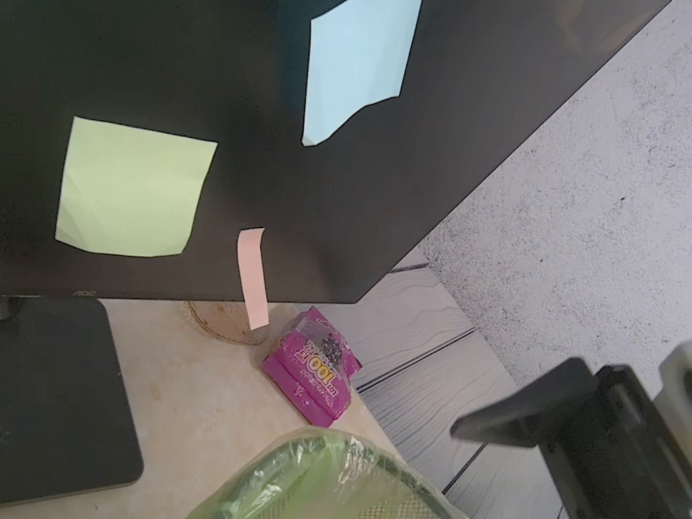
What depth would a depth sensor at the camera report for the purple packet at pixel (314, 367)? [centimetres] Digits only.
Answer: 64.7
Estimate how far from the lens the spot at pixel (238, 263) is. [centimetres] Digits only.
Answer: 35.5
Where along the depth axis is the spot at pixel (678, 15), counting from the camera? [centimetres] Digits only.
Answer: 64.9
